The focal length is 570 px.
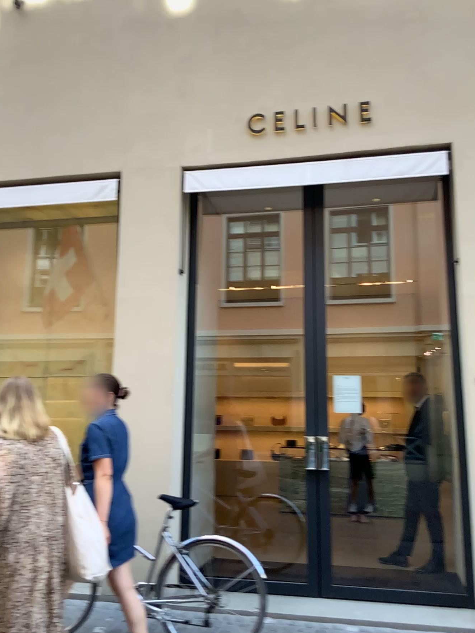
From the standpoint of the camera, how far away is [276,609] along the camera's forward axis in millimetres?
4136

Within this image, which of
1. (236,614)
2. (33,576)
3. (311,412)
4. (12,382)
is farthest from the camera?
(311,412)

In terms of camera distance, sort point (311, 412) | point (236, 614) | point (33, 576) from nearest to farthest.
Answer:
point (33, 576) < point (236, 614) < point (311, 412)

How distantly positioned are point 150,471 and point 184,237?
195 centimetres

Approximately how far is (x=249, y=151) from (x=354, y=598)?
364 cm

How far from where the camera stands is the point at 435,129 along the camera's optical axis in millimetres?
4676

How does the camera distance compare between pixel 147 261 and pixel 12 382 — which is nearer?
pixel 12 382

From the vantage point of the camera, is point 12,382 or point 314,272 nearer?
point 12,382

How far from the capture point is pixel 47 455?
8.59 ft

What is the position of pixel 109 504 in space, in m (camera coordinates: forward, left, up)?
(3.05, 0.68, -0.99)

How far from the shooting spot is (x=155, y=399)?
4.64 meters

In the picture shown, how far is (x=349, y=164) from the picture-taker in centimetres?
459

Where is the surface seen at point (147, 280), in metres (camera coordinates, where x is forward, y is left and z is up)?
(4.83, 0.76, 0.30)

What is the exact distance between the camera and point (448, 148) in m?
4.48

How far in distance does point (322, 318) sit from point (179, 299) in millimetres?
1202

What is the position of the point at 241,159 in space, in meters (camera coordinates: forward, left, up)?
(4.86, -0.03, 1.34)

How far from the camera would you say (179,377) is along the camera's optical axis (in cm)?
465

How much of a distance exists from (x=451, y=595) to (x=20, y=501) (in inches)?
126

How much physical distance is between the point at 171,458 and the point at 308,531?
122cm

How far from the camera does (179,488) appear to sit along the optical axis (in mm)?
4535

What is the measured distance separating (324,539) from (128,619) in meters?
1.79

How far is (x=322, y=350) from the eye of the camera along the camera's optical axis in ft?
15.5
